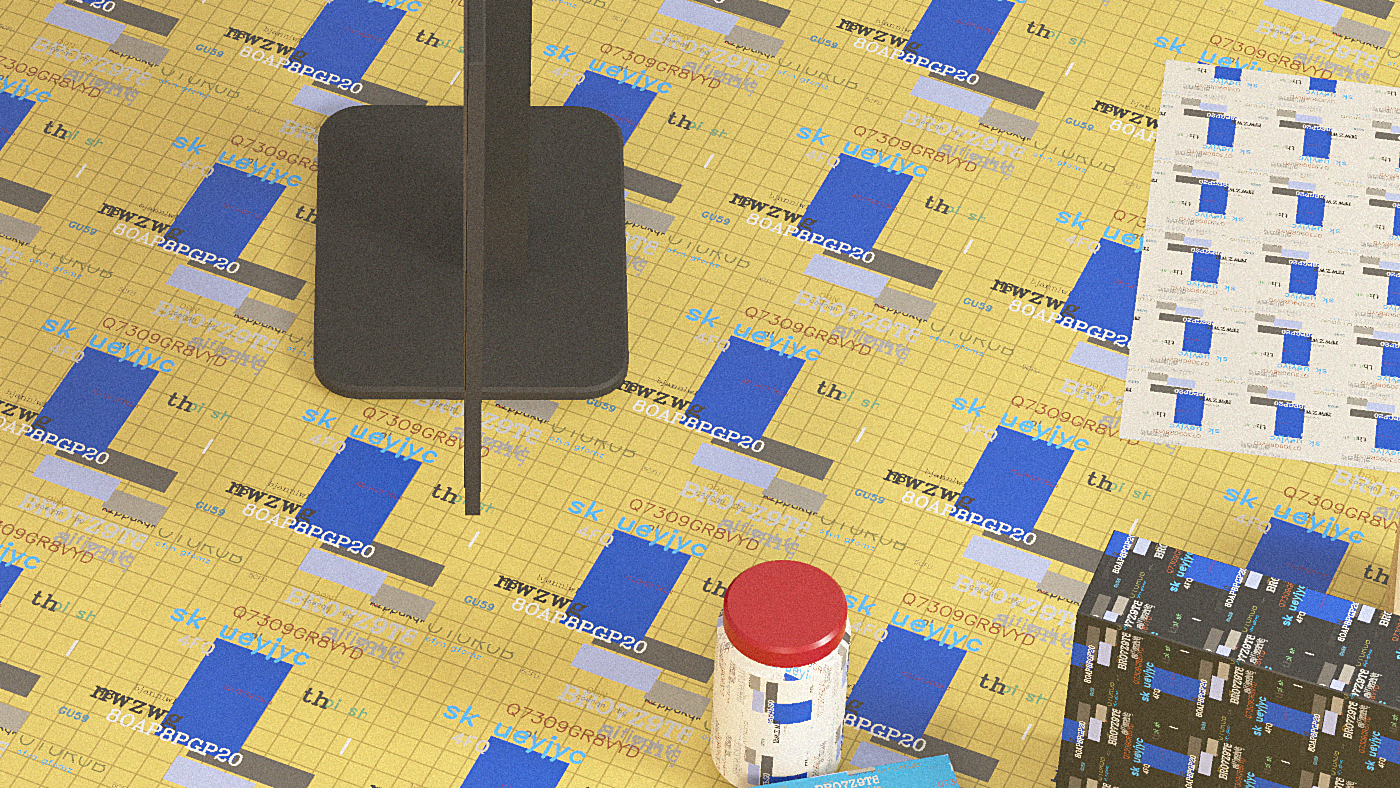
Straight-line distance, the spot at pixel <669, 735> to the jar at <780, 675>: 0.4 ft.
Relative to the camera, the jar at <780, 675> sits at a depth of 9.9 ft.
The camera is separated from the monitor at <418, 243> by 11.0 ft.
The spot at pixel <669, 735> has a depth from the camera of 10.2 ft.
